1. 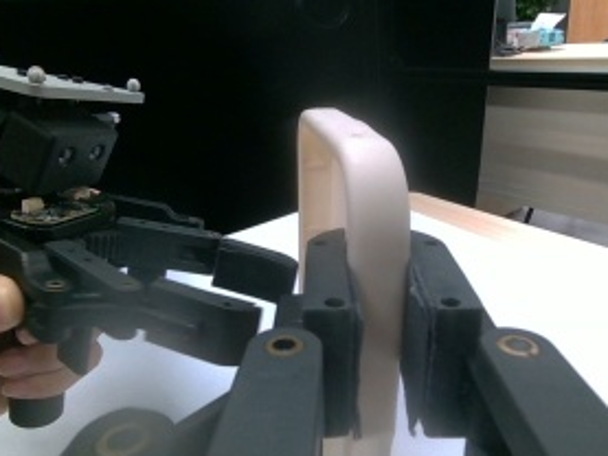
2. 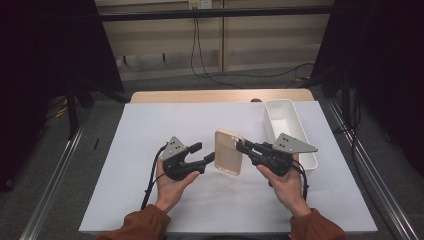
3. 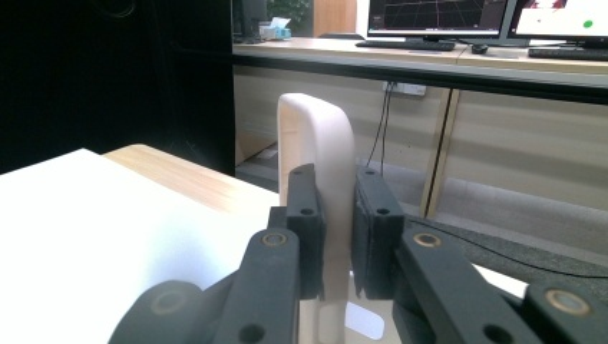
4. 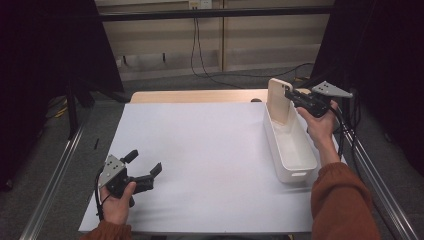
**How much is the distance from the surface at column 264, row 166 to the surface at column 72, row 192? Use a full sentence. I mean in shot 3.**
Between the surface at column 264, row 166 and the surface at column 72, row 192, the distance is 1.482m.

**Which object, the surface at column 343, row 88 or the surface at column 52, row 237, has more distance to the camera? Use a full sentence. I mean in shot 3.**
Of the surface at column 343, row 88 and the surface at column 52, row 237, the more distant from the viewpoint is the surface at column 343, row 88.

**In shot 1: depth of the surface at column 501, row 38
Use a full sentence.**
The range from the camera to the surface at column 501, row 38 is 1.871m.

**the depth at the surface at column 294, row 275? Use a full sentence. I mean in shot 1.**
The image puts the surface at column 294, row 275 at a depth of 0.227m.

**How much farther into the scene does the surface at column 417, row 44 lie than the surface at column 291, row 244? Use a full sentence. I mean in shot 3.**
Taking the surface at column 291, row 244 as the reference, the surface at column 417, row 44 is farther away by 1.319m.

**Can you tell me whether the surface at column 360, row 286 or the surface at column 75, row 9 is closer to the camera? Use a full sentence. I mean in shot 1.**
From the camera's viewpoint, the closer of the surface at column 360, row 286 and the surface at column 75, row 9 is the surface at column 360, row 286.

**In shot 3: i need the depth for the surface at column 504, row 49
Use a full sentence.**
The surface at column 504, row 49 has a depth from the camera of 1.231m.

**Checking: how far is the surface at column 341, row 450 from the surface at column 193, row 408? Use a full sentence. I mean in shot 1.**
The 3D distance between the surface at column 341, row 450 and the surface at column 193, row 408 comes to 0.242m.

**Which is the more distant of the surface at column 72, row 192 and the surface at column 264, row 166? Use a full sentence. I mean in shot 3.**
As for the surface at column 72, row 192 and the surface at column 264, row 166, the farther away is the surface at column 264, row 166.

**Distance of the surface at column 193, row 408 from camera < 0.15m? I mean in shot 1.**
No

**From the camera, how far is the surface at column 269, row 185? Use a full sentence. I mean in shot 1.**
From the lens, the surface at column 269, row 185 is about 1.552m away.

